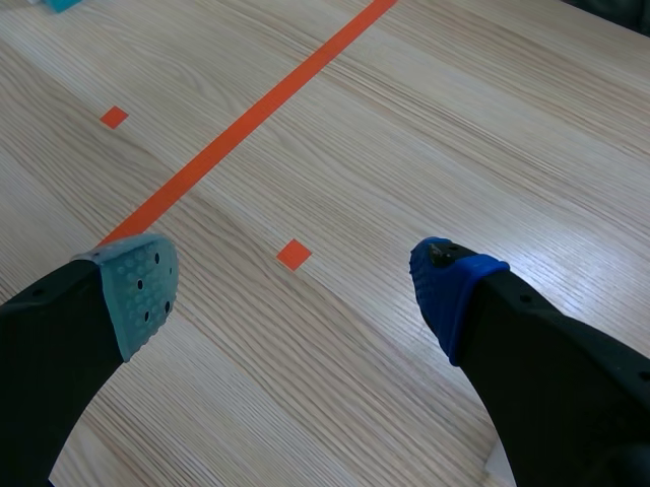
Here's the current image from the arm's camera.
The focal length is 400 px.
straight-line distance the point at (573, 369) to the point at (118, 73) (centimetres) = 44.0
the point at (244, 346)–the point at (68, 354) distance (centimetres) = 19.8
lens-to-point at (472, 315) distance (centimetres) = 9.8
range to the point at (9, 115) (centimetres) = 36.2
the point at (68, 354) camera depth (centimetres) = 8.2
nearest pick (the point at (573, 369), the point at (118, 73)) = point at (573, 369)
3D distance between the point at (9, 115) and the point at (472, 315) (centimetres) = 44.5
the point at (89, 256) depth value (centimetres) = 9.4
